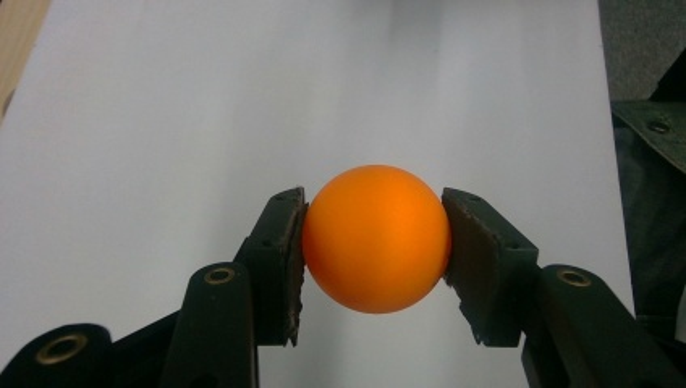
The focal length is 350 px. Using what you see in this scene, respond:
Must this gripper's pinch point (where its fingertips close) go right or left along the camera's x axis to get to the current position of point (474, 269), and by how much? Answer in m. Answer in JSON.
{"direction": "right", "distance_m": 0.019}

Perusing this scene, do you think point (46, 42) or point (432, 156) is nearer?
point (432, 156)

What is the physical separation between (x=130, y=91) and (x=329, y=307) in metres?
0.25

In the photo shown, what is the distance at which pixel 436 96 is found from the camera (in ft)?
0.87

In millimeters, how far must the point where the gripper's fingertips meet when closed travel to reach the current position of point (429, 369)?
149

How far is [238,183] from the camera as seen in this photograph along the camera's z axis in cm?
26.5

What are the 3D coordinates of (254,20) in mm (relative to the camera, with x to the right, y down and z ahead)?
(-76, -153, 308)

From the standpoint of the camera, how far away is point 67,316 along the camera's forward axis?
0.825 ft

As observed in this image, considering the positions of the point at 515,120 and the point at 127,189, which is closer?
the point at 515,120

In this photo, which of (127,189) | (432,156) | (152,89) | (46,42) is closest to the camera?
(432,156)

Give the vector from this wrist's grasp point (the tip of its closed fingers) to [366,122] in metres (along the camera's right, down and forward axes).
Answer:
(0.008, -0.061, 0.154)

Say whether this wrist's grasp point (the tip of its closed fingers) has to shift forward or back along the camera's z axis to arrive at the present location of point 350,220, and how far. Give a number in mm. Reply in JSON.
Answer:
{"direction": "back", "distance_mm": 39}

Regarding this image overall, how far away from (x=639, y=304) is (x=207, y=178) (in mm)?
393

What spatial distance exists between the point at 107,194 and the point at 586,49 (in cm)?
38.6

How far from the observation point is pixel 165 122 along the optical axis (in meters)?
0.29

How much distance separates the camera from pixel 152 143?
285 mm

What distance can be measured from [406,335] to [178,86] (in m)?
0.27

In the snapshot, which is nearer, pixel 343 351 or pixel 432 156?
pixel 343 351

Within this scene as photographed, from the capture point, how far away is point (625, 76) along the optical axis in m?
0.97

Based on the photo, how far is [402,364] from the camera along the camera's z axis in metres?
0.22

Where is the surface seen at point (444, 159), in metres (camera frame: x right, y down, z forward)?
(0.074, -0.024, 0.250)

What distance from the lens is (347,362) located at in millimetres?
220

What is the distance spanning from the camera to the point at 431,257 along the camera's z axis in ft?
0.26

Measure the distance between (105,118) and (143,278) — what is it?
0.478 ft

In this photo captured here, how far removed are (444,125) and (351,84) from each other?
79 mm

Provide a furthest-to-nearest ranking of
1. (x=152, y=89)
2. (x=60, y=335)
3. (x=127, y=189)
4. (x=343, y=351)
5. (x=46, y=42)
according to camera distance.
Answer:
(x=46, y=42) > (x=152, y=89) > (x=127, y=189) > (x=343, y=351) > (x=60, y=335)

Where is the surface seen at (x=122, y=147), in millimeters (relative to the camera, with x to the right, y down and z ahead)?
(-181, -37, 287)
